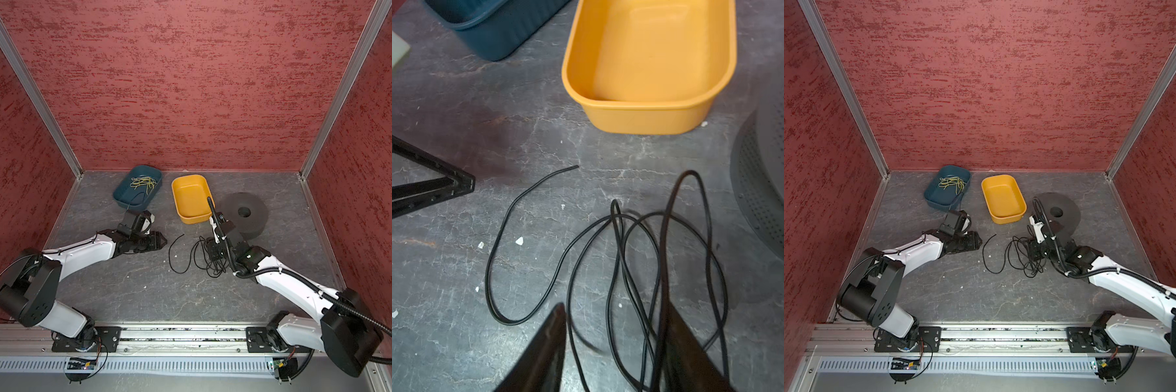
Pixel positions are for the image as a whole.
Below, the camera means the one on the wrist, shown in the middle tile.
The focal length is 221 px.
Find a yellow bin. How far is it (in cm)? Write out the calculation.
Position in the image: (649, 118)
Endpoints: (562, 67), (735, 67)
Apparent size = 735 - 562 = 173 px
True size ~ 16.2 cm
Depth = focal length * true size / apparent size = 221 * 16.2 / 173 = 20.7 cm
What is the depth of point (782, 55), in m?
0.258
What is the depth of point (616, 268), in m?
0.217
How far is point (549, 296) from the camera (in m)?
0.221
